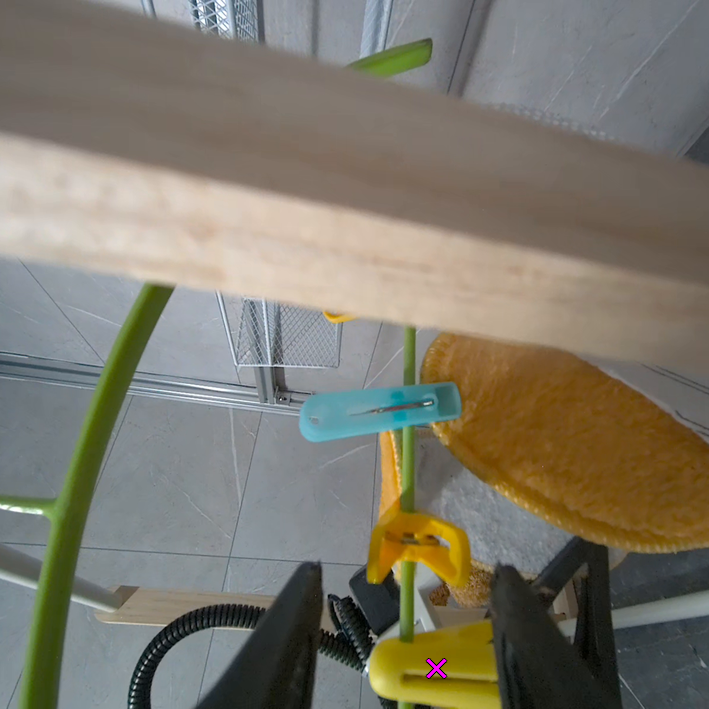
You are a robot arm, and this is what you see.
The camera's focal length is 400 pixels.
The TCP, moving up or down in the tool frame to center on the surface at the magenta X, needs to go 0.040 m down.
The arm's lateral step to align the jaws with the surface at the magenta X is 0.007 m right.
